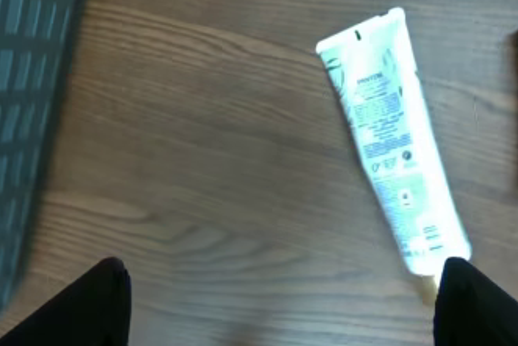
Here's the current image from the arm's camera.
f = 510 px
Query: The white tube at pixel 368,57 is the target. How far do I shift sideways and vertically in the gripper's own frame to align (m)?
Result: right by 0.070 / down by 0.062
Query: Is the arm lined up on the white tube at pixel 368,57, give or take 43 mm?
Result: No
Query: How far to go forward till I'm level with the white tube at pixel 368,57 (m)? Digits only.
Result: 0.288
